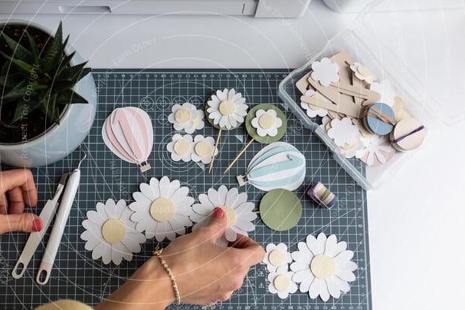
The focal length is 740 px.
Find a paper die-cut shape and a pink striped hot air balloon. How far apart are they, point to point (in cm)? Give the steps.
Paper die-cut shape: at (323, 267), depth: about 82.7 cm
Pink striped hot air balloon: at (129, 136), depth: about 85.0 cm
Offset across the image: about 26.2 cm
Depth offset = 85.0 - 82.7 = 2.3 cm
Total distance = sqrt(offset across the image^2 + depth offset^2) = sqrt(26.2^2 + 2.3^2) = 26.3 cm
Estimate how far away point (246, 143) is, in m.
0.852
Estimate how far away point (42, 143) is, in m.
0.770
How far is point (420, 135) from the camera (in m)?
0.831
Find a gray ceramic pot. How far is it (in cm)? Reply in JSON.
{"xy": [51, 136], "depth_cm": 76.7}
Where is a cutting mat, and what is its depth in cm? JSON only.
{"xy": [190, 174], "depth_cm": 84.7}
